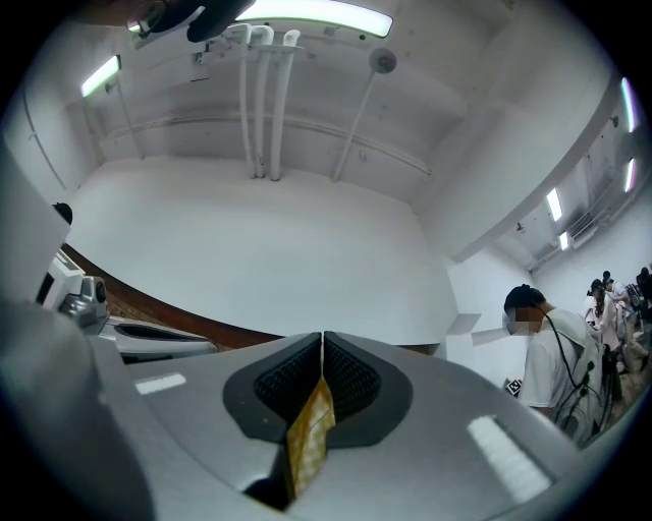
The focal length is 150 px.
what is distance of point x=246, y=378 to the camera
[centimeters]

Close to 5.1 centimeters.

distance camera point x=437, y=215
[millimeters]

1385 millimeters from the camera.

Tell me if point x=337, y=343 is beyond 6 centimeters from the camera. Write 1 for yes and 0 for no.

1

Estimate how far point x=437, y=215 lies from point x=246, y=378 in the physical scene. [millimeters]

About 1884 millimeters.

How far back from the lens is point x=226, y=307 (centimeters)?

I'd estimate 80.3 centimeters.

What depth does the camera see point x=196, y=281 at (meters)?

The camera is 0.818 meters from point x=196, y=281.

